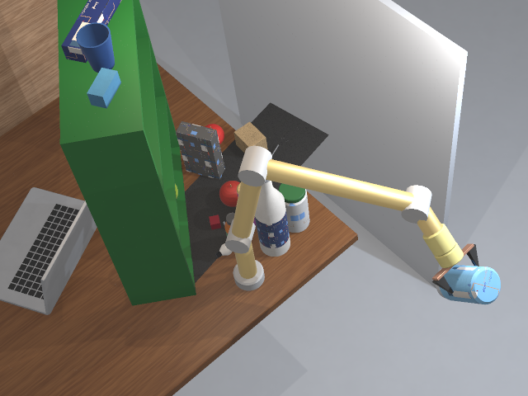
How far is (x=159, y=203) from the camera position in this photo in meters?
1.99

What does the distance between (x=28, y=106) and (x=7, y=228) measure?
1.273 ft

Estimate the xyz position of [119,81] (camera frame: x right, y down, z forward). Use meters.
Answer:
(-0.280, -0.226, 1.855)

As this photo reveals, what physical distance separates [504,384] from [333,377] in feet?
1.66

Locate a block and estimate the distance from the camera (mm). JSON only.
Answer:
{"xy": [104, 87], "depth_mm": 1816}

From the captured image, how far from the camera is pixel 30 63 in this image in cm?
258.1

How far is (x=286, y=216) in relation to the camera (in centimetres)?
228.2

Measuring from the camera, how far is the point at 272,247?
91.76 inches

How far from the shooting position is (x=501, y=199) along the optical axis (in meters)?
3.20

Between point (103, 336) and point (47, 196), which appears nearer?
point (103, 336)

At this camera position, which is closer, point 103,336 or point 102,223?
point 102,223

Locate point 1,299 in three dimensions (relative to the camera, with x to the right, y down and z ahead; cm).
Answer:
(-64.7, 24.9, 236.0)

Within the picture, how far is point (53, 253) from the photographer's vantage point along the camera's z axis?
7.932 feet

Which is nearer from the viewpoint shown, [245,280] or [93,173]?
[93,173]

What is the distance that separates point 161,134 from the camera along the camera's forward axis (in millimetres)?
2327

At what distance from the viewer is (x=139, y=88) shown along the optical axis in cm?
185.3

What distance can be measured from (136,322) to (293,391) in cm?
76.6

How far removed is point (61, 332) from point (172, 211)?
0.41 metres
